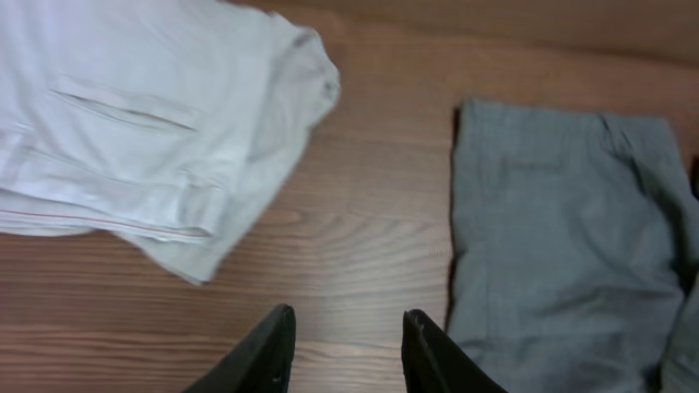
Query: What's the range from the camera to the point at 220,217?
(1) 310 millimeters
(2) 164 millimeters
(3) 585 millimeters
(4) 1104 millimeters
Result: 1
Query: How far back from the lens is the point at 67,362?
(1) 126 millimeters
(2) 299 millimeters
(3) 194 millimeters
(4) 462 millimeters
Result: 2
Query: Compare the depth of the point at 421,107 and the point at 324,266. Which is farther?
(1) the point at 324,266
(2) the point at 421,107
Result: 2
